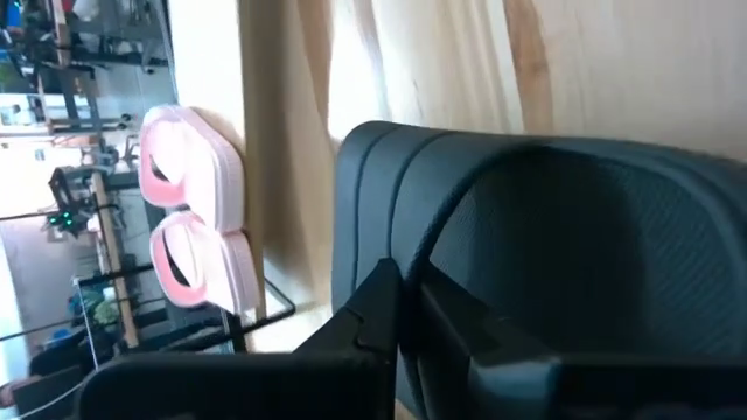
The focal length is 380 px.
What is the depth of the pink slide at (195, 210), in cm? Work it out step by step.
Real size ≈ 21.7 cm
Endpoints: (182, 108), (207, 301)
Size in the image = √((207 - 182)² + (301 - 108)²) = 195 px
Distance from the camera = focal length · real size / size in the image = 380 · 21.7 / 195 = 42.3 cm
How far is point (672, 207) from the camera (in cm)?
9.2
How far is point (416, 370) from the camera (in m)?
0.094
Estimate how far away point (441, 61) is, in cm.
22.5
